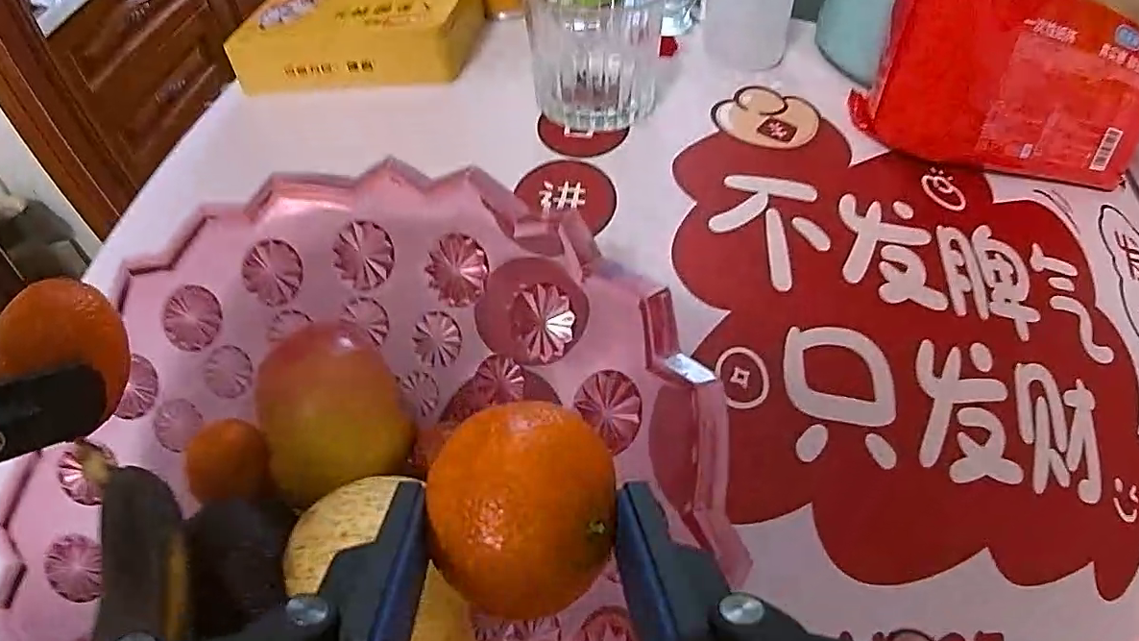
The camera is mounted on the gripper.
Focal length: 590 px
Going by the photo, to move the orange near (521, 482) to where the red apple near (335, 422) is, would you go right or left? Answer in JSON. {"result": "left"}
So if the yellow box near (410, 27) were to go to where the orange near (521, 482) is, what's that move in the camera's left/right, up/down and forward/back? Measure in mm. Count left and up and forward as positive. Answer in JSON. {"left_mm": -73, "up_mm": -232, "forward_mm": -235}
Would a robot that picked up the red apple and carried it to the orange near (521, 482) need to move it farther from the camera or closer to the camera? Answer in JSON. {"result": "closer"}
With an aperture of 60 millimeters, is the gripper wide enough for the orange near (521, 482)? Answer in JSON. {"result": true}
